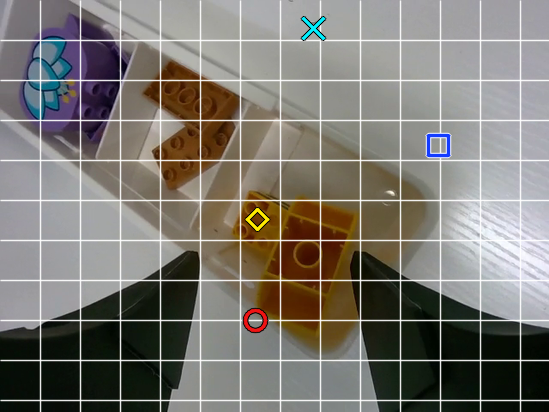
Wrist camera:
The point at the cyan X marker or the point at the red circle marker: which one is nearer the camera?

The point at the cyan X marker

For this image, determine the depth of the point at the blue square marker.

Approx. 187 millimeters

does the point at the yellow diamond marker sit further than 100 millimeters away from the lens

Yes

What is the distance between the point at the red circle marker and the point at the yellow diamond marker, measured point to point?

Approx. 79 millimeters

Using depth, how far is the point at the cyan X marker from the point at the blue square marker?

Approx. 104 millimeters

